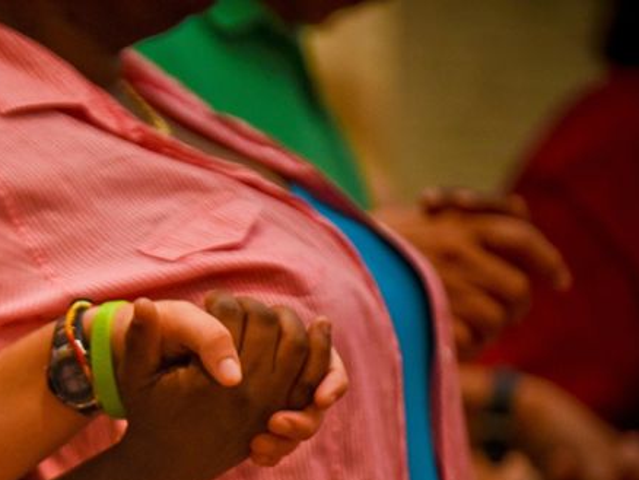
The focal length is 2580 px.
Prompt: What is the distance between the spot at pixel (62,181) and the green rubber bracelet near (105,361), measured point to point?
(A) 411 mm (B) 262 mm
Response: B

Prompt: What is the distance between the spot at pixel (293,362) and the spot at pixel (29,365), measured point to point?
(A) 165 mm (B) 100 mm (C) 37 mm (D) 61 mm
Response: A

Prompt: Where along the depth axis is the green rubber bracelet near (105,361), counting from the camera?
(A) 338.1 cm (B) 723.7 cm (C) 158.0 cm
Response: C

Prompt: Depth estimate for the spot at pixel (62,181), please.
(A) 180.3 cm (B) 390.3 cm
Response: A

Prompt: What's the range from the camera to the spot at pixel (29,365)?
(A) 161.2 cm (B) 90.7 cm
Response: A

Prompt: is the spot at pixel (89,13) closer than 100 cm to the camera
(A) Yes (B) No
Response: B

